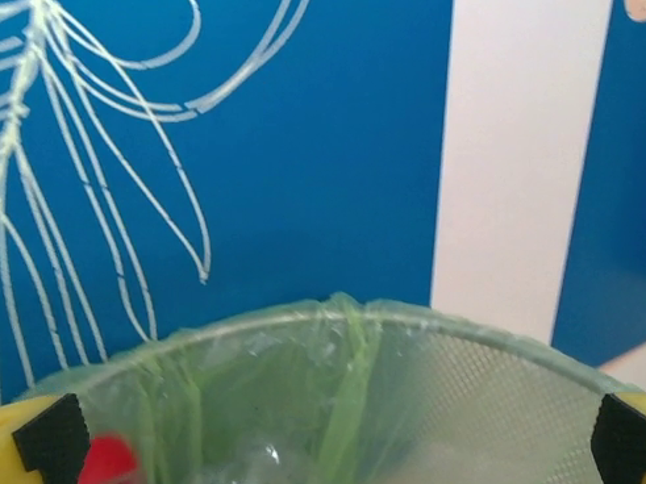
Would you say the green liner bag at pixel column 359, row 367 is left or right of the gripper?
right

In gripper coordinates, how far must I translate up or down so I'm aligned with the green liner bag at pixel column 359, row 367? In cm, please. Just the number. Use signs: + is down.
9.7

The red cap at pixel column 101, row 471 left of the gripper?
yes

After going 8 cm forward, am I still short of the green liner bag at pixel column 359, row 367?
yes

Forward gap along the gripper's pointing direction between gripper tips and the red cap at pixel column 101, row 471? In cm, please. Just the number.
7.3

